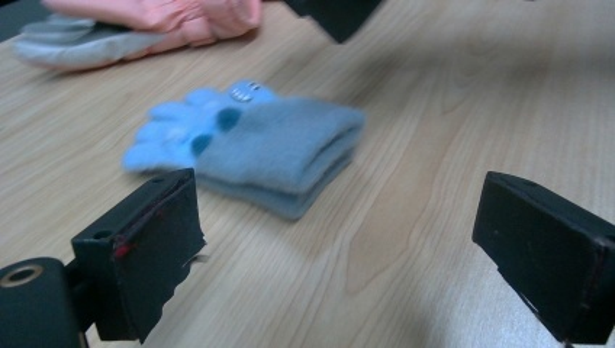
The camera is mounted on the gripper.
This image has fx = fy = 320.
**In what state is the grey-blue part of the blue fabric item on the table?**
The grey-blue fabric is folded over.

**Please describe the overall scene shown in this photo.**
A soft blue fabric item with a small smiling face rests on a surface with a light wood grain. A pink and grey fabric item lies behind it towards the upper left, and dark mechanical parts are visible at the edges of the view.

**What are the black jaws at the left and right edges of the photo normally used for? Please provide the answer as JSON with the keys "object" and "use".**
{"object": "black gripper jaws", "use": "grasping and holding objects"}

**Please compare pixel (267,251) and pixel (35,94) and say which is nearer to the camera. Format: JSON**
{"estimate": "pixel (267,251)"}

